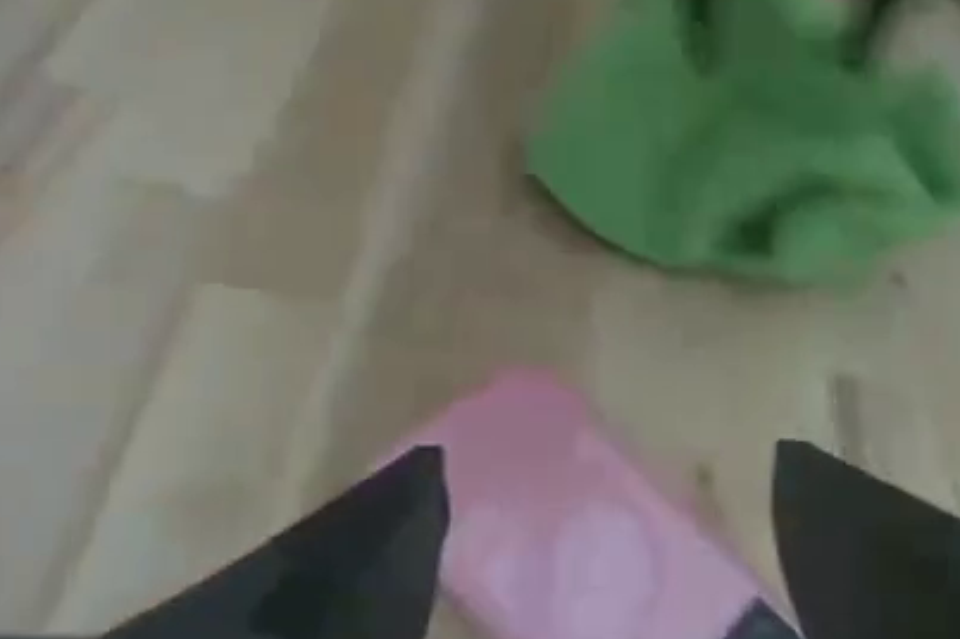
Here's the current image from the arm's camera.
Left or right: where is the cloth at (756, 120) relative to the jaws? Answer in JSON.
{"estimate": "right"}
How far above or below the gripper's pointing line does the cloth sit in the in-hand camera? Measure in cm. Answer in JSON. Positive means down.
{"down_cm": -3.4}
How far does the camera sit from the cloth? Measure in cm. Answer in JSON.
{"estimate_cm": 26.9}
